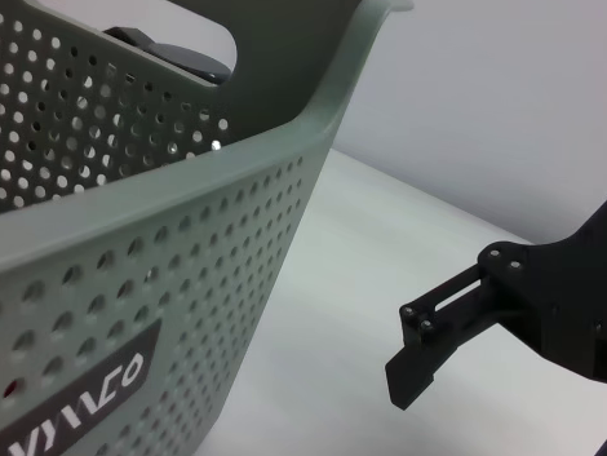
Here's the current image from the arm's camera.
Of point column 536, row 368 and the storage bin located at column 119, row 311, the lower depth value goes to the storage bin located at column 119, row 311.
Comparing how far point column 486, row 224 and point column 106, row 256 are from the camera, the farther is point column 486, row 224.
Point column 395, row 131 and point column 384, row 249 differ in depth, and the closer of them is point column 384, row 249.
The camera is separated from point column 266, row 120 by 335 millimeters.
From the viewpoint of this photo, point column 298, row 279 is 518 millimeters away.
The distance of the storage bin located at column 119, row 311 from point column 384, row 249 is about 468 millimeters.
